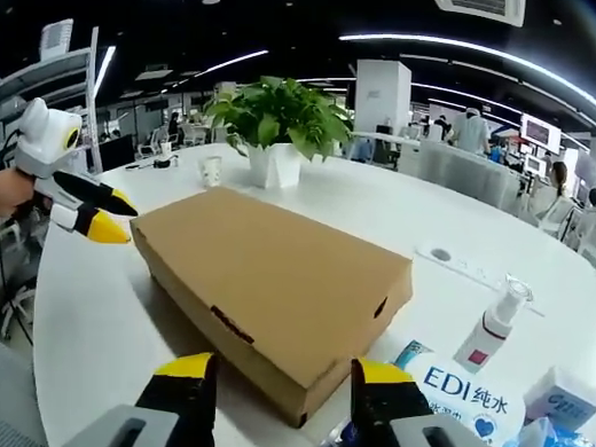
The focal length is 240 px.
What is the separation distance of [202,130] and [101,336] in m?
6.030

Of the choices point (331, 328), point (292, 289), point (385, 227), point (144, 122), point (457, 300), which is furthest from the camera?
point (144, 122)

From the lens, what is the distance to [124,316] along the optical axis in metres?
0.223

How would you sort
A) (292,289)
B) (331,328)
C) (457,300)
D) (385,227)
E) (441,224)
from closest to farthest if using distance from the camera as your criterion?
1. (331,328)
2. (292,289)
3. (457,300)
4. (385,227)
5. (441,224)

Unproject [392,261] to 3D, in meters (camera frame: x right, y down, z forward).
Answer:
(0.075, 0.029, 0.179)

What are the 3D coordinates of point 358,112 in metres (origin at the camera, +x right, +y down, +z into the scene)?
(1.358, -2.494, 4.925)

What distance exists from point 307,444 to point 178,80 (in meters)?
7.247

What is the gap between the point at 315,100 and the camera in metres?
0.556

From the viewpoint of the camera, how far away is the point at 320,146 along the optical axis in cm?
62.3

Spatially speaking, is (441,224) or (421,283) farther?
(441,224)

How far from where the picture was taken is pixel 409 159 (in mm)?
2856

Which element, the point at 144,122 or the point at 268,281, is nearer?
the point at 268,281

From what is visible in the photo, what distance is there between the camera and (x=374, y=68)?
4417mm

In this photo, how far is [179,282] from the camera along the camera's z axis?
0.556ft

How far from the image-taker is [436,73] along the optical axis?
14.403 ft

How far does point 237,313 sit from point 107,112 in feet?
23.065

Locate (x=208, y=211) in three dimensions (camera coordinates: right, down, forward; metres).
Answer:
(-0.104, -0.015, 0.267)

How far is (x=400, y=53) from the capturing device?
3.903 metres

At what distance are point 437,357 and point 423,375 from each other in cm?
2.4

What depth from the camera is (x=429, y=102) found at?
16.831 feet

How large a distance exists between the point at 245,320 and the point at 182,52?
5.783 meters

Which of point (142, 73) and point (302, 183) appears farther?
point (142, 73)

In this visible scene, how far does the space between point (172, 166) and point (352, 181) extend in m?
0.788
